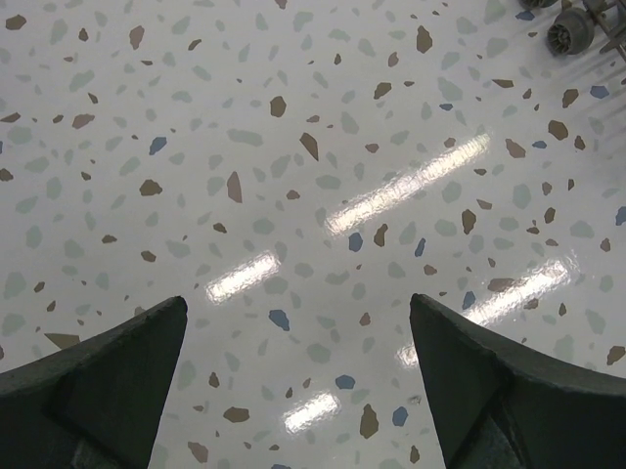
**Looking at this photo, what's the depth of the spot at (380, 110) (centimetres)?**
32.7 cm.

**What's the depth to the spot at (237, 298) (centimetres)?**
31.7 cm.

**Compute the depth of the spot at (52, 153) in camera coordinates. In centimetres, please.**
33.3 cm.

